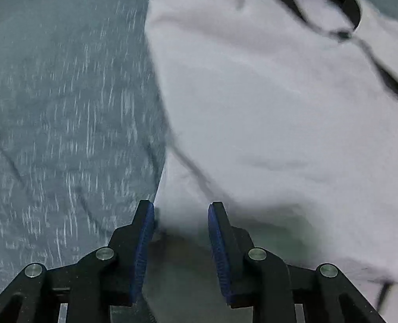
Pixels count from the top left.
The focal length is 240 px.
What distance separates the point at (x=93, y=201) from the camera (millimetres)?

139 millimetres

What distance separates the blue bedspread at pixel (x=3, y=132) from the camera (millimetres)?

161 millimetres

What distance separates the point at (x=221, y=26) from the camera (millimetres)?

193 millimetres

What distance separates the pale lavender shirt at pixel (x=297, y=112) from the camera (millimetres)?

162 millimetres

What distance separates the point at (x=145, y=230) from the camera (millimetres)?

101 millimetres

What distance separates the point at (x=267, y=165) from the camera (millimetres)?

150 millimetres

